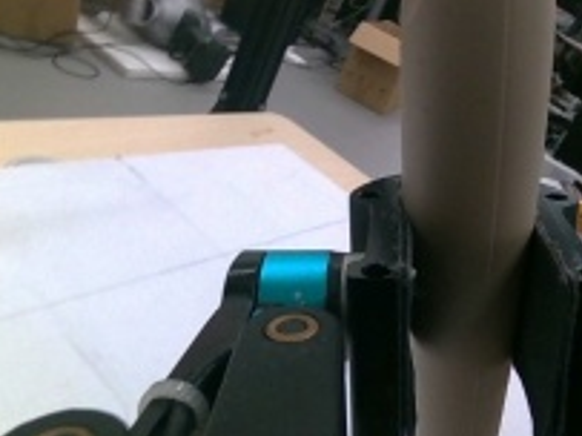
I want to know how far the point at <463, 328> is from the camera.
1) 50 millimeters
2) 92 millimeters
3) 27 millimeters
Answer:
2) 92 millimeters
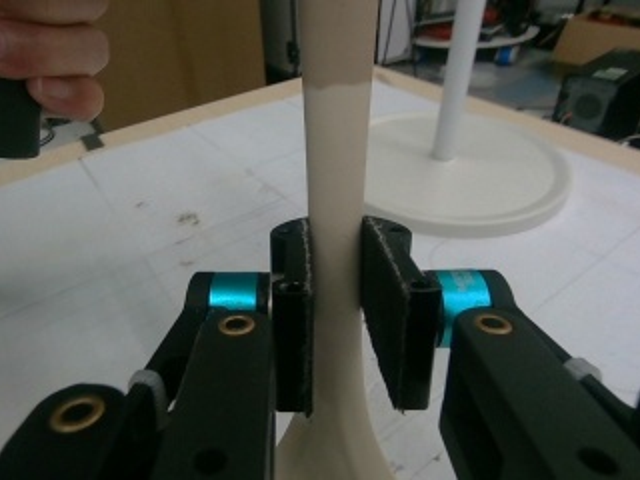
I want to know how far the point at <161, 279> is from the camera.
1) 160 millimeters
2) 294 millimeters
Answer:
2) 294 millimeters
